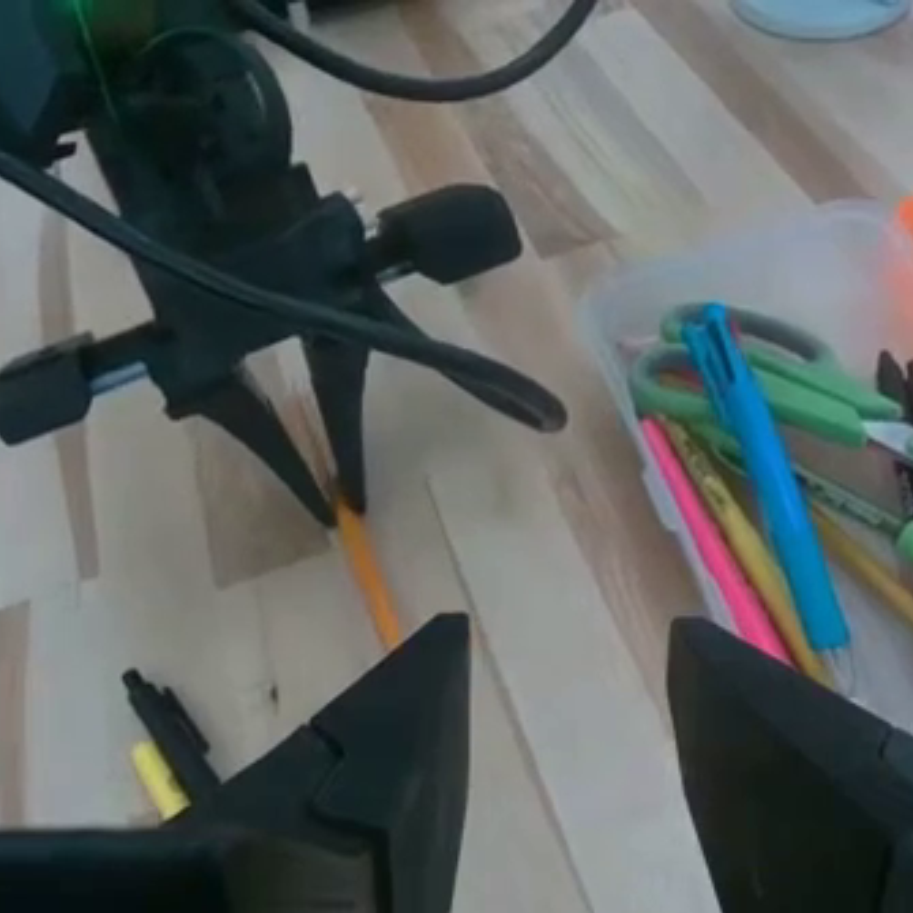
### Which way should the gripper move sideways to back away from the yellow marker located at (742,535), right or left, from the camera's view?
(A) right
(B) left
(B)

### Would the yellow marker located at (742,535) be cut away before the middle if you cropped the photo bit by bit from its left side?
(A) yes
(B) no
(B)

